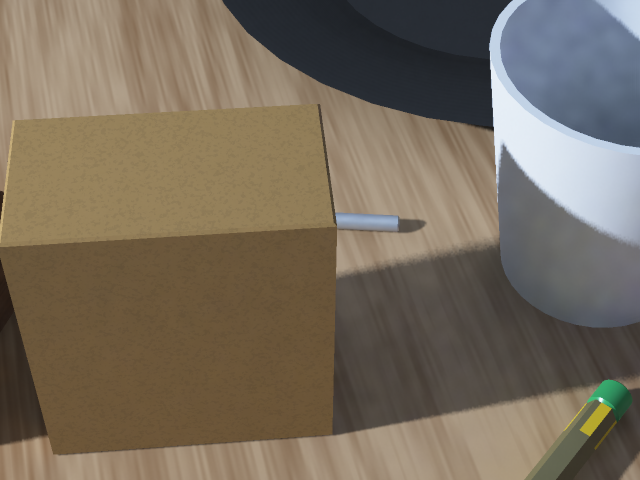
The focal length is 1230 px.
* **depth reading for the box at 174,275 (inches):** 12.3
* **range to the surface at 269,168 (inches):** 12.5
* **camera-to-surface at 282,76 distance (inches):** 19.2
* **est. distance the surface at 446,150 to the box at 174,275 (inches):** 6.8
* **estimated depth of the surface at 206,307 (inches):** 12.7
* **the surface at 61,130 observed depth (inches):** 12.9
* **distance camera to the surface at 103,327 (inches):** 12.8
